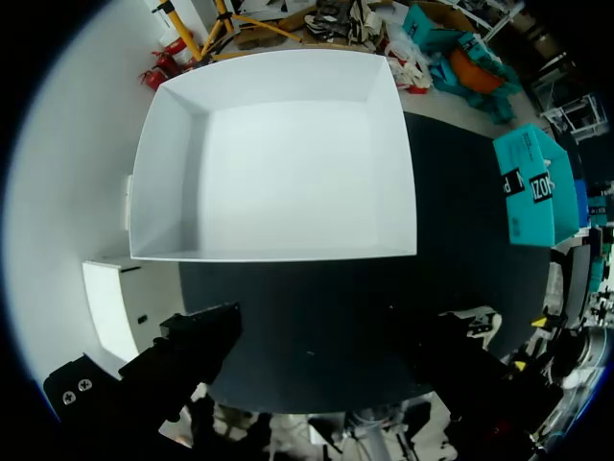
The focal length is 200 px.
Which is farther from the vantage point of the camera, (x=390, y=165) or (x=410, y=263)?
(x=410, y=263)

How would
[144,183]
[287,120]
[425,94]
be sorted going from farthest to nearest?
[425,94]
[287,120]
[144,183]

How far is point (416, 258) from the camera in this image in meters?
0.346

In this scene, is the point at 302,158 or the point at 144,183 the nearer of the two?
the point at 144,183

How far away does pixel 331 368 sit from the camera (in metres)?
0.347

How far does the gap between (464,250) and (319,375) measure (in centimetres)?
40.3

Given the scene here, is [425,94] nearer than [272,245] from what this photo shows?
No

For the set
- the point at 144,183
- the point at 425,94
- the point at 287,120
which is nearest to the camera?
the point at 144,183

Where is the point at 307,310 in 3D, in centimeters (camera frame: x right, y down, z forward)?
(-0.9, 13.3, 34.5)

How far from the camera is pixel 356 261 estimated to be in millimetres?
344

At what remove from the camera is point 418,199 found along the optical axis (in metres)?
0.344

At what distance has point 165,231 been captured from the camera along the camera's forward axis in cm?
29.2

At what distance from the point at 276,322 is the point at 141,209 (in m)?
0.304

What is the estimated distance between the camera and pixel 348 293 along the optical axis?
34.5cm

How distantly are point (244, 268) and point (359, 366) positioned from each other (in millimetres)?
302

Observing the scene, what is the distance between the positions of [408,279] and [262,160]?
0.344 metres

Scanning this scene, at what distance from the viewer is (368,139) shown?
0.338 meters

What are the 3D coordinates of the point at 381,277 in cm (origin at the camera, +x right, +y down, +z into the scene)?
(12.3, 7.4, 34.5)

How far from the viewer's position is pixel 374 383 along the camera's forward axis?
0.348 m

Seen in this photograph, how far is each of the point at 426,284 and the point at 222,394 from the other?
1.755 ft

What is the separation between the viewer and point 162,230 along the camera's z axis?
0.284 m

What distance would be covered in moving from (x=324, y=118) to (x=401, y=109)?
0.570 feet

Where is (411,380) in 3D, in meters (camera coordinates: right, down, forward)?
(0.234, 0.345, 0.349)
